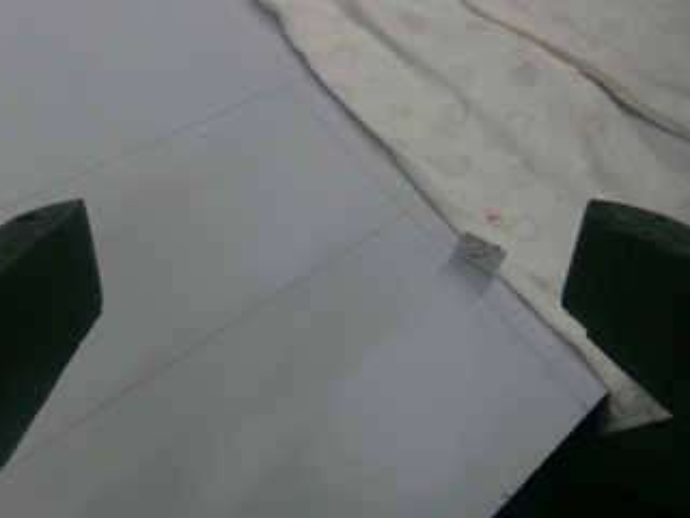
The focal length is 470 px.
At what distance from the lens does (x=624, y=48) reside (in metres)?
0.303

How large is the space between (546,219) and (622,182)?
0.050 m

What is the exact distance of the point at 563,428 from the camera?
184 millimetres

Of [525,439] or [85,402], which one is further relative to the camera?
[525,439]

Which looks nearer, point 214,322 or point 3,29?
point 214,322

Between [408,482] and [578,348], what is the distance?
9.1cm

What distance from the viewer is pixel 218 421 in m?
0.157

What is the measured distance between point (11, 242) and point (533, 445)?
178 mm

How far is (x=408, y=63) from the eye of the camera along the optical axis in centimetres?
26.0

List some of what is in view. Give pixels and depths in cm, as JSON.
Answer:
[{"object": "small tag", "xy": [477, 251], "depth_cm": 19.9}]

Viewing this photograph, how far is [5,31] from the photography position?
219mm

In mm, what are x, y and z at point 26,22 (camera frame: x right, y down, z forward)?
(-163, -121, 224)

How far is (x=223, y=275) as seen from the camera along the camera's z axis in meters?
0.183

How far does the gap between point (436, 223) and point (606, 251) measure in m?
0.138

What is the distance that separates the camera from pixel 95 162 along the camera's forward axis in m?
0.195

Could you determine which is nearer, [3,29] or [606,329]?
[606,329]

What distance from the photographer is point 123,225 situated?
18.4 centimetres

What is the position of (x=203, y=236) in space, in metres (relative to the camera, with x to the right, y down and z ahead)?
(-0.059, -0.009, 0.189)
